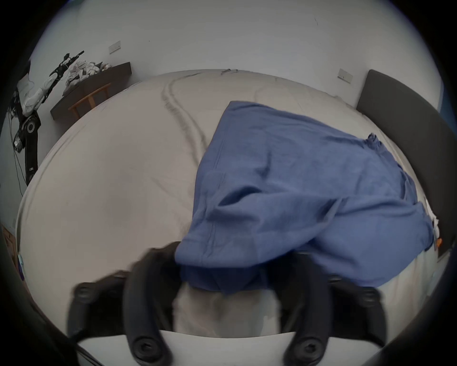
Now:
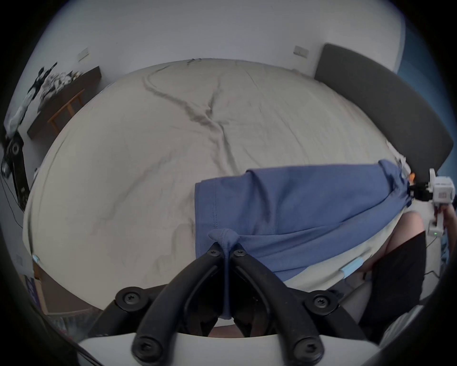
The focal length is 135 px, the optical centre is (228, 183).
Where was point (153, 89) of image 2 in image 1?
[167, 98]
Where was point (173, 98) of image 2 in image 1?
[184, 117]
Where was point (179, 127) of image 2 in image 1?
[167, 192]
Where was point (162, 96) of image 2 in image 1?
[172, 111]
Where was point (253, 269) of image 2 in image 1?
on the gripper
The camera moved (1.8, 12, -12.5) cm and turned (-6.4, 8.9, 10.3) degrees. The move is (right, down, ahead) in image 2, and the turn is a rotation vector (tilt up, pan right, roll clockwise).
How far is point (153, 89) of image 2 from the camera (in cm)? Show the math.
Match in image 1: (167, 98)
Lens distortion: too large to triangulate
Depth: about 38.8 cm
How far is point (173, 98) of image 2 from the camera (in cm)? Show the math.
Match in image 1: (184, 117)
Lens distortion: too large to triangulate
Depth: about 33.1 cm
